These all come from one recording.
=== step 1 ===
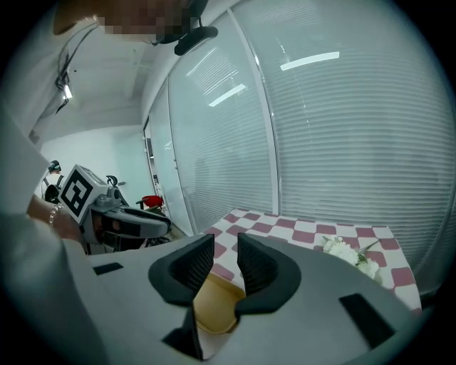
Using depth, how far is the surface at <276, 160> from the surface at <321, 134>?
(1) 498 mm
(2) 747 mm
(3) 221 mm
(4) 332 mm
3
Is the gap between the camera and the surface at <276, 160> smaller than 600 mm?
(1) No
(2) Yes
2
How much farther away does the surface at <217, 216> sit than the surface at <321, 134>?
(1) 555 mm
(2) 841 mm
1
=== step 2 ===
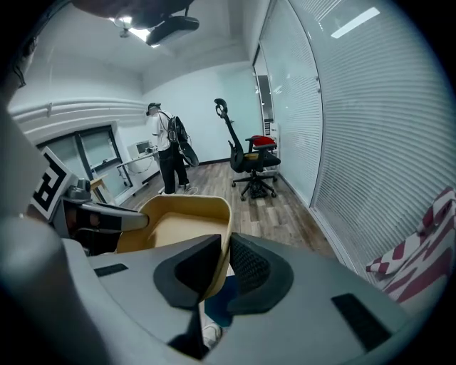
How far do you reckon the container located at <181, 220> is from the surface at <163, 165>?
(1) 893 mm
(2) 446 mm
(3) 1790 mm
3
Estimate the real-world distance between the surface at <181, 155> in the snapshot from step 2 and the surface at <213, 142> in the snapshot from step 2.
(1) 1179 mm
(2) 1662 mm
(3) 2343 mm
1
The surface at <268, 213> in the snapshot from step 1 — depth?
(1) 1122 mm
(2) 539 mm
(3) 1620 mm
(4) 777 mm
2
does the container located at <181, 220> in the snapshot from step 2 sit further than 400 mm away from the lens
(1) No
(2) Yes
1
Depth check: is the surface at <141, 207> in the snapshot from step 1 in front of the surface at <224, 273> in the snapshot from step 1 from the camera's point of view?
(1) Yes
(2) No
2
